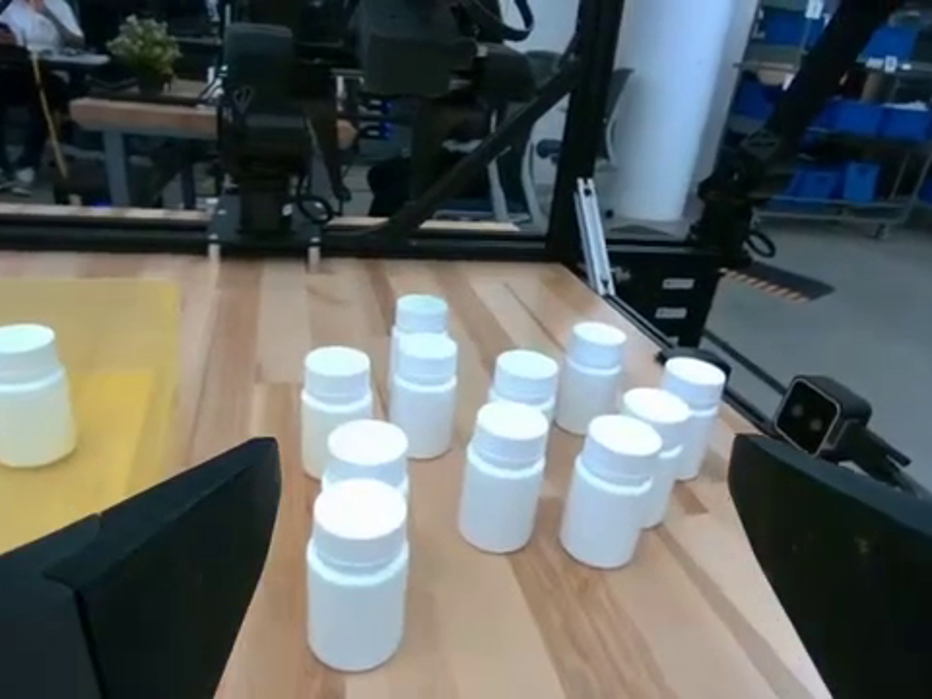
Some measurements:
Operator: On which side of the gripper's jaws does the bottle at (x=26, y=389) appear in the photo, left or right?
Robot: left
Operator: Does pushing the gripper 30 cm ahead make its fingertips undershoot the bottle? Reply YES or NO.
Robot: NO
